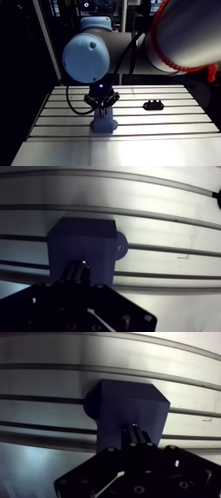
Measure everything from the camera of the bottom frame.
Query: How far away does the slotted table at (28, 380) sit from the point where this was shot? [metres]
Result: It's about 0.222 m away.
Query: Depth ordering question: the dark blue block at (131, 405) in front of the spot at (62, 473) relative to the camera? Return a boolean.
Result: True
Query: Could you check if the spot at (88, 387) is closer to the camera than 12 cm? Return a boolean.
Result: False
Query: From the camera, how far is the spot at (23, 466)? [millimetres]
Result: 279 mm, roughly.
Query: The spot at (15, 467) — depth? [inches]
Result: I'd estimate 11.1 in.
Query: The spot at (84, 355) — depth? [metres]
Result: The spot at (84, 355) sits about 0.212 m away.
